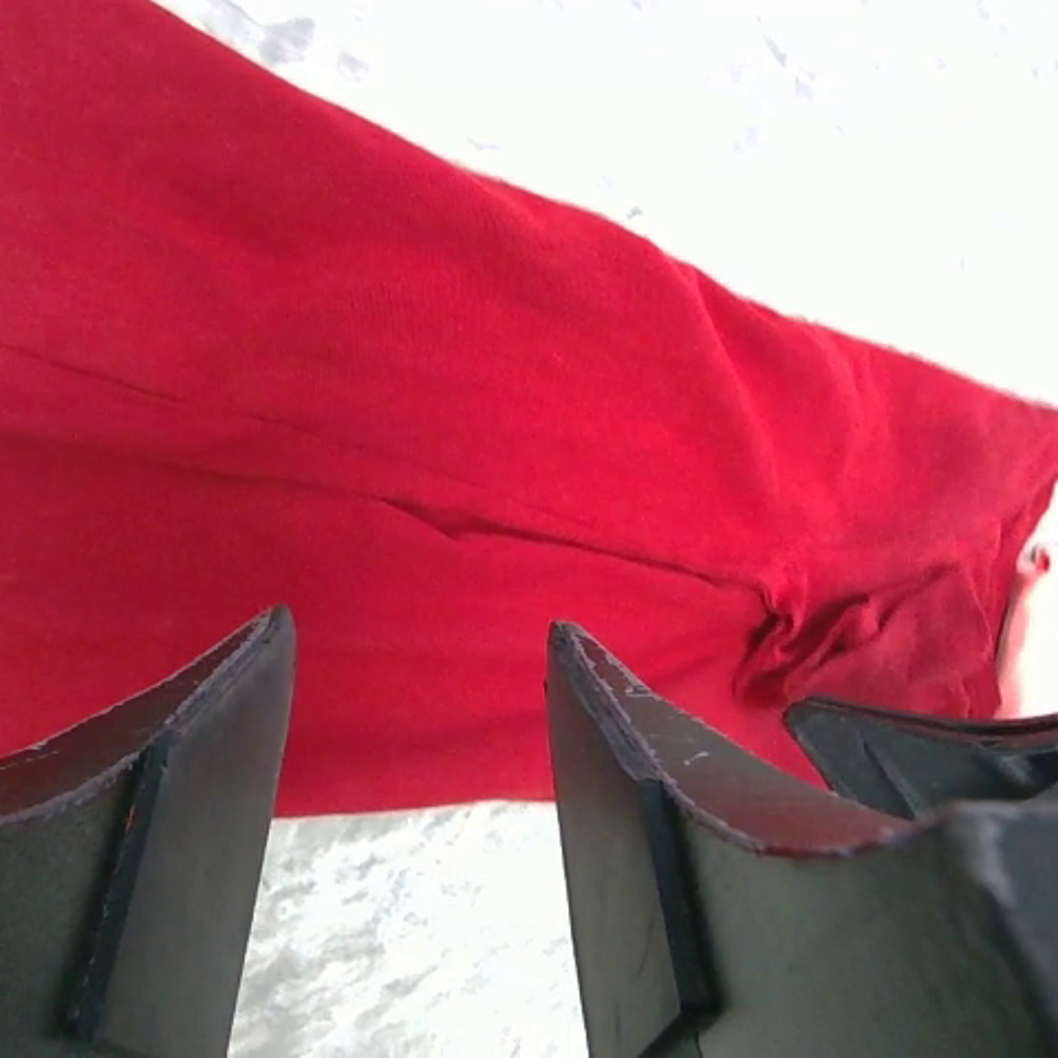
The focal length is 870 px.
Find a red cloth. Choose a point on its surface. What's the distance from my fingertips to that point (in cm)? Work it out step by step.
Where the fingertips would meet: at (418, 637), depth: about 14.9 cm
Red cloth: at (139, 351), depth: about 24.4 cm
Ahead = object depth - fingertip depth = 24.4 - 14.9 = 9.5 cm
Right of the fingertips: about -8.3 cm
Down from the fingertips: about -7.0 cm
Total distance = sqrt(ahead^2 + right^2 + down^2) = sqrt(9.5^2 + (-8.3)^2 + (-7.0)^2) = 14.4 cm
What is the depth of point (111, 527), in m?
0.249
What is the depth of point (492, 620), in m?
0.325
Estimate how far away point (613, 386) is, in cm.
32.9
